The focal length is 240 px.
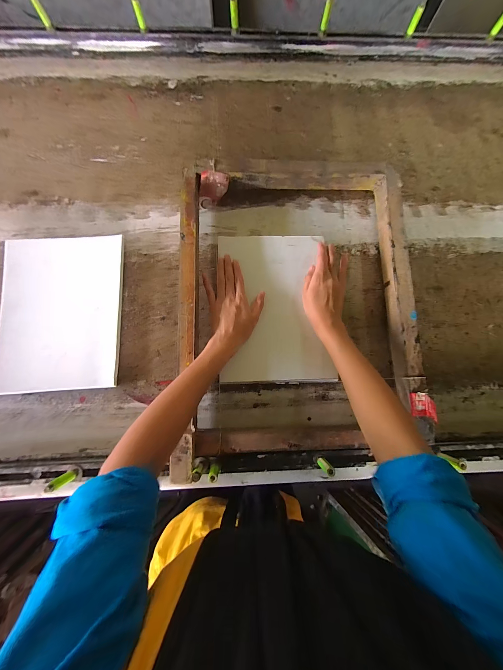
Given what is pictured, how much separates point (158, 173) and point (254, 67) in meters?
0.34

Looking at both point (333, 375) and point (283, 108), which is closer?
point (333, 375)

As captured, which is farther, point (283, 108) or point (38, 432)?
point (283, 108)

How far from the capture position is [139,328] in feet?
1.43

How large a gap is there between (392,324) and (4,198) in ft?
2.52

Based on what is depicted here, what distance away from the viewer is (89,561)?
0.18m

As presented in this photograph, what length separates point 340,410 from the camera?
431mm

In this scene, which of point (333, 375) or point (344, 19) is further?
point (344, 19)

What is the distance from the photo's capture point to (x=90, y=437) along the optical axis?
40.6cm

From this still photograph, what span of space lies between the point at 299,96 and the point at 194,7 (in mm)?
531

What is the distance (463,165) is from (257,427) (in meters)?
0.69

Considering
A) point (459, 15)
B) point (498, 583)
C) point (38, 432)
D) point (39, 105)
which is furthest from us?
point (459, 15)

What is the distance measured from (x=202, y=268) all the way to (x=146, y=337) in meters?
0.16

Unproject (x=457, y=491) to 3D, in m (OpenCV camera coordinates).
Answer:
(0.202, 0.153, 0.236)

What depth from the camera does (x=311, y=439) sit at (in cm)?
37.0

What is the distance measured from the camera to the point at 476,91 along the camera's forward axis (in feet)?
1.76

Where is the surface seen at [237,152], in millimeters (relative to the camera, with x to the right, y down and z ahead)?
(-30, -377, 498)

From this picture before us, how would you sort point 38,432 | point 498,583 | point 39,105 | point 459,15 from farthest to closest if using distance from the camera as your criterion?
1. point 459,15
2. point 39,105
3. point 38,432
4. point 498,583

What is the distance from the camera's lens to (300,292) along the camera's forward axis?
17.47 inches

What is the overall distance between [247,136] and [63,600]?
0.69 meters

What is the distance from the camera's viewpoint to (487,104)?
53.1 centimetres

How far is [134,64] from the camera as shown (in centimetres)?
52.9

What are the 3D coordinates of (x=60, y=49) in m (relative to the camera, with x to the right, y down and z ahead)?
(-0.412, -0.615, 0.520)
